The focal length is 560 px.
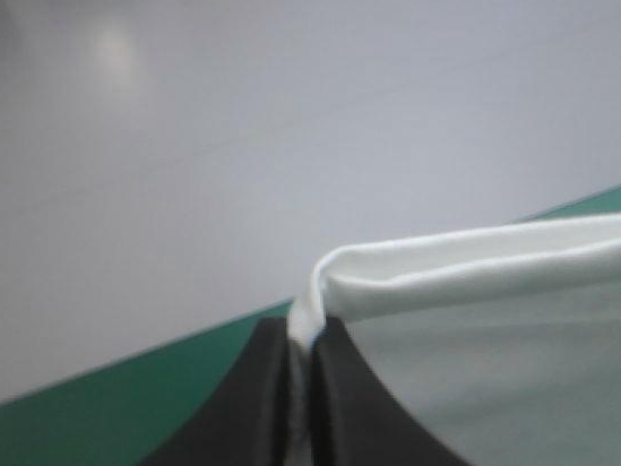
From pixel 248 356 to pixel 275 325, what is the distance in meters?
0.017

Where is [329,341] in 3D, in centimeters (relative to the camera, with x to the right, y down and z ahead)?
(0.4, 2.0, 10.4)

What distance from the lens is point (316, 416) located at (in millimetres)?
102

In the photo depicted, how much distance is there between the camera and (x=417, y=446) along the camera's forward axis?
7.4 cm

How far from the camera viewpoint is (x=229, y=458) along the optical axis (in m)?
0.069

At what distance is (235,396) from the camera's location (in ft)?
0.283

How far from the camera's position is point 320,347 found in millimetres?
101

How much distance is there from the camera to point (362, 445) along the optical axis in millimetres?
73

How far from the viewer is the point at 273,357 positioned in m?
0.098

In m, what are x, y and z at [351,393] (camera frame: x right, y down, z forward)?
(0.006, 0.024, 0.087)

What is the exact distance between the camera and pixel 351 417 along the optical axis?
0.263 ft

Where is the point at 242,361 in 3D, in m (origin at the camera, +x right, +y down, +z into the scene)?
(-0.011, 0.022, 0.095)

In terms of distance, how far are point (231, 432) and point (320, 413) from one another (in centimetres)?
2.4

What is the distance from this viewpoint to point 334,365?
95 millimetres
